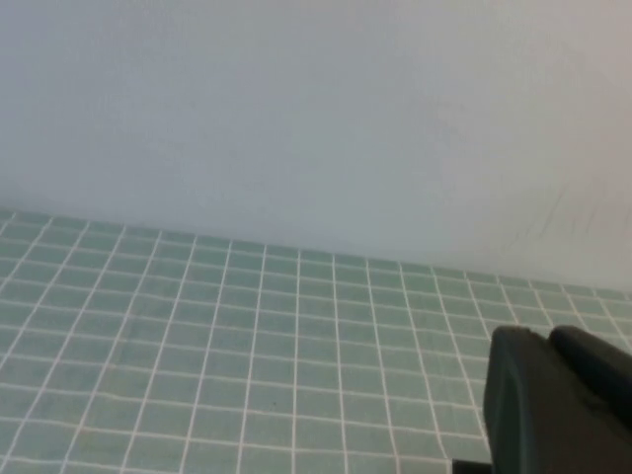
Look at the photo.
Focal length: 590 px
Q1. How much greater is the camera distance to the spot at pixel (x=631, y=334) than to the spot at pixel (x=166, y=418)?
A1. Around 8.9 inches deeper.

